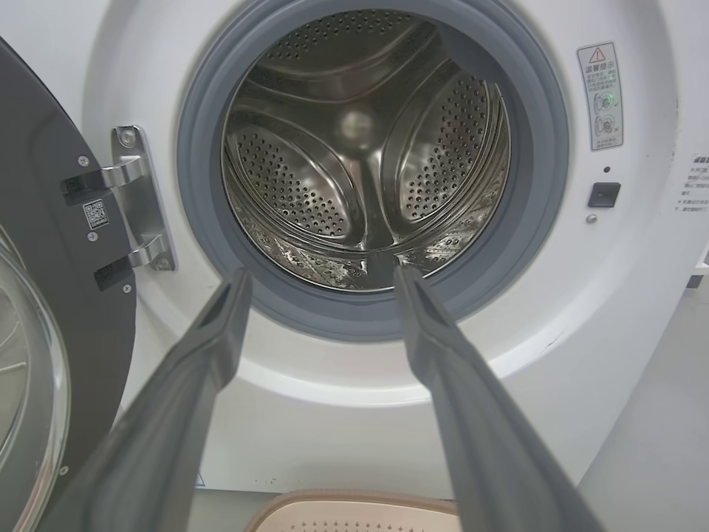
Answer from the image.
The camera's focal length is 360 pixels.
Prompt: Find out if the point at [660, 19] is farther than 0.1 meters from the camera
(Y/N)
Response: Y

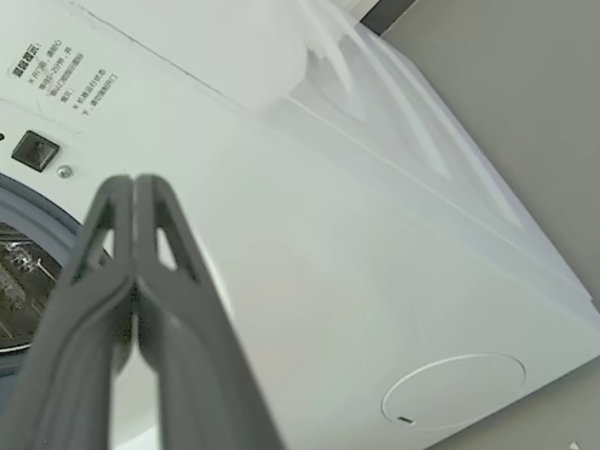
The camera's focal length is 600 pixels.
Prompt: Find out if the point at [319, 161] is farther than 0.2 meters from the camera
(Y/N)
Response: Y

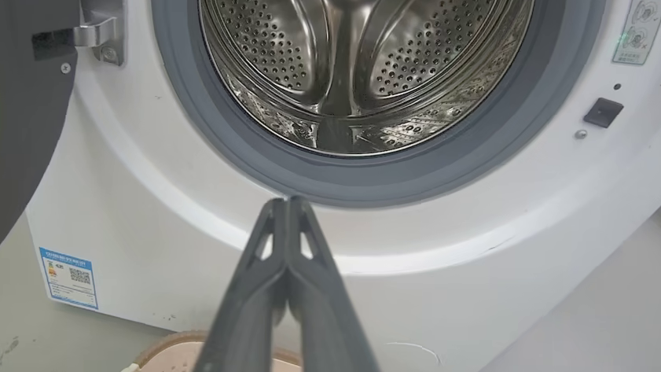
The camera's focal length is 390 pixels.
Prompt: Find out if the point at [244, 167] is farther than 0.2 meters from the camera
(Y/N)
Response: Y

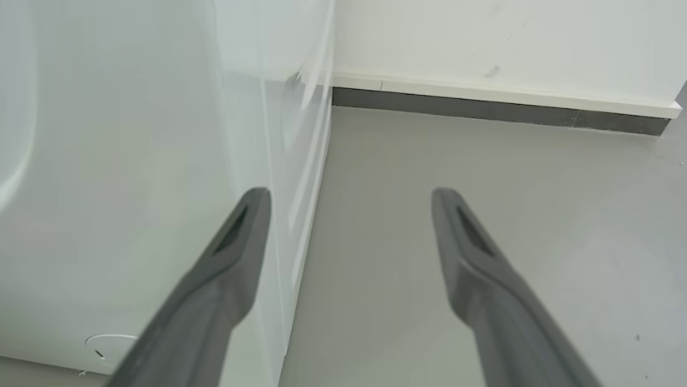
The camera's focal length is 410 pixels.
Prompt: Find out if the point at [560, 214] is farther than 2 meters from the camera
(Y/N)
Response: N

